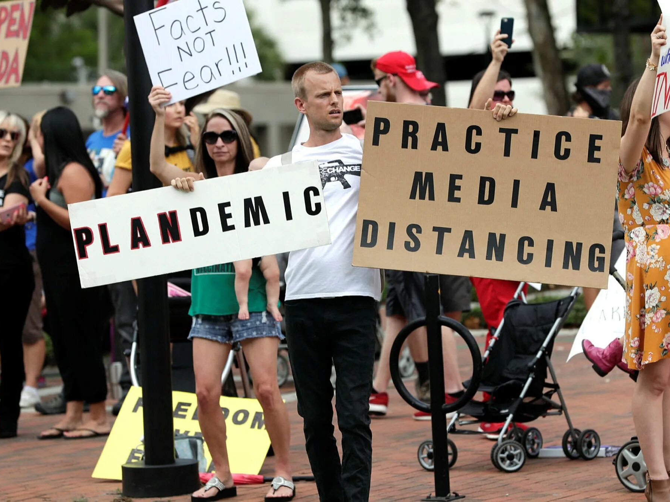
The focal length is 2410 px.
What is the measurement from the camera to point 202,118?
41.5m

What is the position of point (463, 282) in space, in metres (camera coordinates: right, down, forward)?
(0.93, 0.23, 17.38)

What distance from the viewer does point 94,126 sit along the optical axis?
64296 mm

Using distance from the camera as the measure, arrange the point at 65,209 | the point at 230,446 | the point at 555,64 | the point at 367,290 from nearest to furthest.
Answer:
the point at 367,290
the point at 230,446
the point at 65,209
the point at 555,64

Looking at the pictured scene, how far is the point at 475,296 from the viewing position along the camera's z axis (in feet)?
113

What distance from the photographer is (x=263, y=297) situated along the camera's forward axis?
1259 cm

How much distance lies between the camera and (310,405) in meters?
10.4

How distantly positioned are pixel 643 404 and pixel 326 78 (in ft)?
6.95

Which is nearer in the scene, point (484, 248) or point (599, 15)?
point (484, 248)

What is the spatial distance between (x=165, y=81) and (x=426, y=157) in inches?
80.2

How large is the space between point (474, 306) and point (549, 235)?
19592 mm

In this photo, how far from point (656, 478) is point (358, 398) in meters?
1.53

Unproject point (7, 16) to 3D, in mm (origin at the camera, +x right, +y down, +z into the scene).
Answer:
(-2665, -1913, 19669)

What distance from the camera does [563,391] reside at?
18865mm

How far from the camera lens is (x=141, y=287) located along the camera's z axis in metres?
12.6

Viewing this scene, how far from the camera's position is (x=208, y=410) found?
12363mm

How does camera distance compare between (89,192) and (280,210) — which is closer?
(280,210)

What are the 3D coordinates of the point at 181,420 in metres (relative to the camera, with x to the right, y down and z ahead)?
(-0.91, 1.00, 14.29)

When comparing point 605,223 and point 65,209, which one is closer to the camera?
point 605,223

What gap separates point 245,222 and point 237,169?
218cm

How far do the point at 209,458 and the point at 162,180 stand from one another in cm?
222

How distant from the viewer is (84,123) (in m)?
70.1

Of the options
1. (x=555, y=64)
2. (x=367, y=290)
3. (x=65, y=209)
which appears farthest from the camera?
(x=555, y=64)
